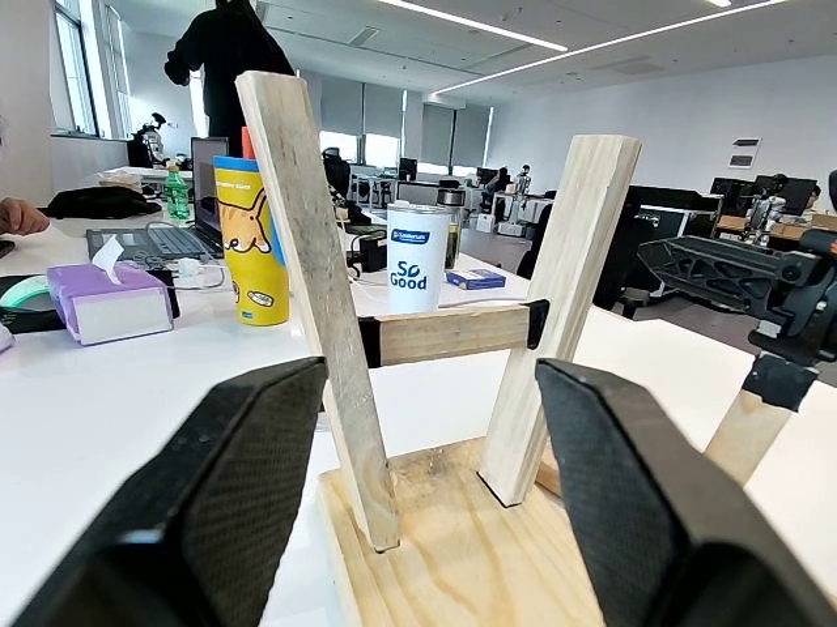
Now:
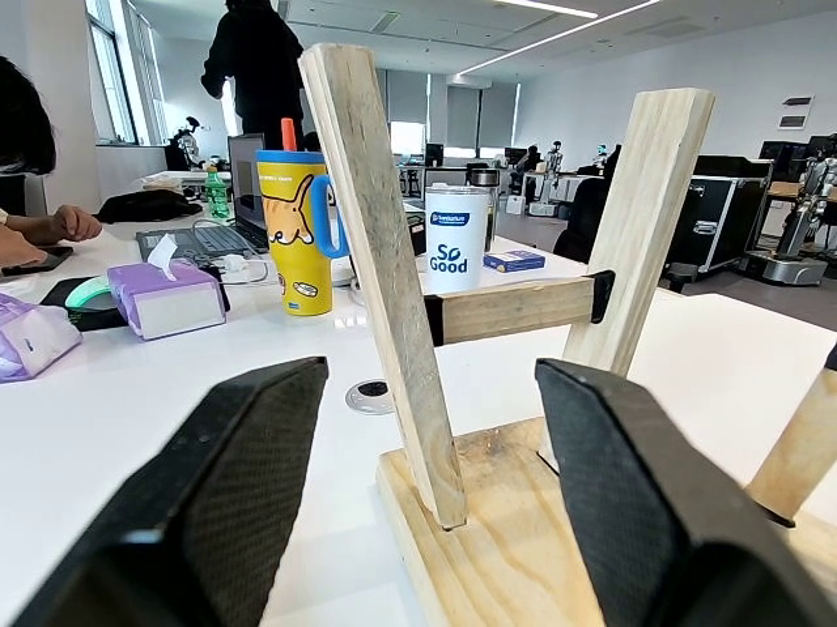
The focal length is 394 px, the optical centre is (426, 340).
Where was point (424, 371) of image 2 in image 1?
[357, 393]
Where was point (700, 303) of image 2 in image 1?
[643, 328]
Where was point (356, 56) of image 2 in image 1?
[289, 87]
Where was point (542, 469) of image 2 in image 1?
[480, 490]
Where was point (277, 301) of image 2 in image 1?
[231, 308]
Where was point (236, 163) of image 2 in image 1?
[198, 165]
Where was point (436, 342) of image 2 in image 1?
[371, 364]
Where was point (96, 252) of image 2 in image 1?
[40, 248]
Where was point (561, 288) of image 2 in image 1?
[498, 314]
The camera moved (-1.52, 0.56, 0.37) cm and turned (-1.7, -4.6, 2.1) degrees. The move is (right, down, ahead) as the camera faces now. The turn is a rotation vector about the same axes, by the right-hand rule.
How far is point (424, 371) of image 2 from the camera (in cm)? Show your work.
Same point in image 1: (357, 393)
Lens distortion: small
Without the rotation = (357, 393) rotated by (1.7, 4.6, -2.1) degrees = (391, 383)
Disparity in x = 391 − 424 = -33 px
Pixels from centre = 391 − 426 = -35 px
Depth = (focal length × move right − pixels from centre × move ahead) / disparity = (394 × (-1.52) − (-35) × 0.37) / (-33) = (-598.88 − (-12.95)) / (-33) = -585.93 / (-33) = 17.8 cm
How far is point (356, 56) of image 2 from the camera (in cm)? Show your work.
Same point in image 1: (289, 87)
Lens distortion: small
Without the rotation = (289, 87) rotated by (1.7, 4.6, -2.1) degrees = (312, 82)
Disparity in x = 312 − 356 = -44 px
Pixels from centre = 312 − 426 = -114 px
Depth = (focal length × move right − pixels from centre × move ahead) / disparity = (394 × (-1.52) − (-114) × 0.37) / (-44) = (-598.88 − (-42.18)) / (-44) = -556.7 / (-44) = 12.7 cm
